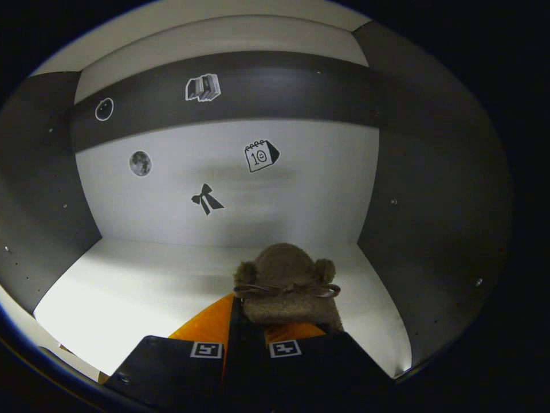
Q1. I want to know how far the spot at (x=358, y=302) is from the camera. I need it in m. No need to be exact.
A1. 0.17

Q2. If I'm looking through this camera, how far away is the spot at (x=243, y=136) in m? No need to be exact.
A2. 0.21

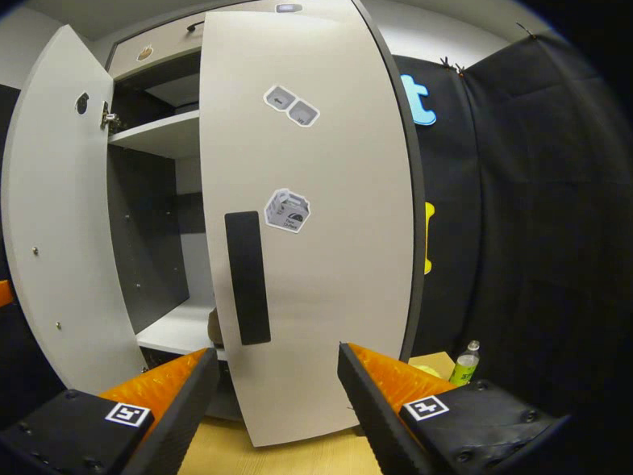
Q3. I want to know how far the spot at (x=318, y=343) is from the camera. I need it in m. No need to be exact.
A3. 0.34

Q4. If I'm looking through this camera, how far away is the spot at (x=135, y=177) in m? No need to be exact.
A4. 0.43

